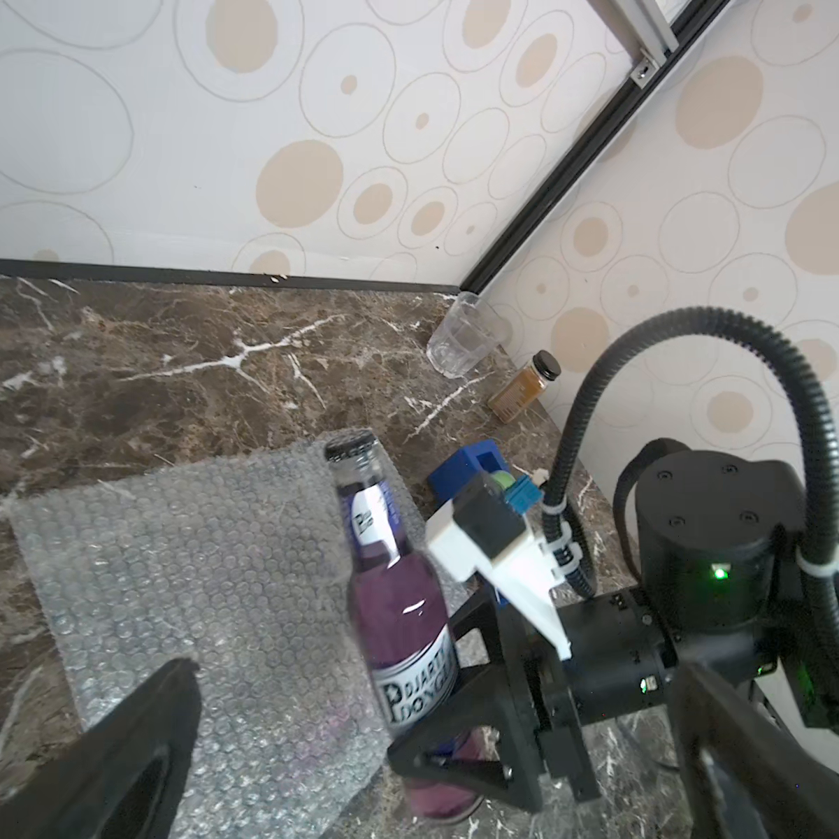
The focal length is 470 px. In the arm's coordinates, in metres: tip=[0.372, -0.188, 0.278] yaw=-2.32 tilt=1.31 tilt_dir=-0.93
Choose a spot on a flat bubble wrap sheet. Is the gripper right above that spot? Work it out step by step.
Flat bubble wrap sheet: pixel (203, 568)
Where the gripper would land: (149, 832)
Error right in the image: about -0.020 m (measured in the arm's xy plane; from this camera angle, the point appears right of the landing spot)
Error up in the image: about 0.139 m
Image right, in the arm's axes = (cos(yaw), sin(yaw)) = (cos(-2.32), sin(-2.32)) = (-0.681, -0.732)
Image up, in the arm's axes = (-sin(yaw), cos(yaw)) = (0.732, -0.681)
Move = error right * image right + error up * image up = -0.020 * (-0.681, -0.732) + 0.139 * (0.732, -0.681) = (0.115, -0.080) m
Goal = tip + move = (0.372, -0.188) + (0.115, -0.080) = (0.487, -0.268) m
Distance to move = sqrt(0.115^2 + (-0.080)^2) = 0.140 m
Lined up (within 0.02 m)? 0.140 >= 0.02, so no
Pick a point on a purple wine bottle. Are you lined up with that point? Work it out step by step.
Purple wine bottle: pixel (398, 603)
Where the gripper would land: (149, 832)
Error right in the image: about 0.054 m
Error up in the image: about 0.072 m
Image right, in the arm's axes = (cos(yaw), sin(yaw)) = (cos(-2.32), sin(-2.32)) = (-0.681, -0.732)
Image up, in the arm's axes = (-sin(yaw), cos(yaw)) = (0.732, -0.681)
Move = error right * image right + error up * image up = 0.054 * (-0.681, -0.732) + 0.072 * (0.732, -0.681) = (0.016, -0.089) m
Goal = tip + move = (0.372, -0.188) + (0.016, -0.089) = (0.388, -0.277) m
Distance to move = sqrt(0.016^2 + (-0.089)^2) = 0.090 m
Lined up (within 0.02 m)? 0.090 >= 0.02, so no
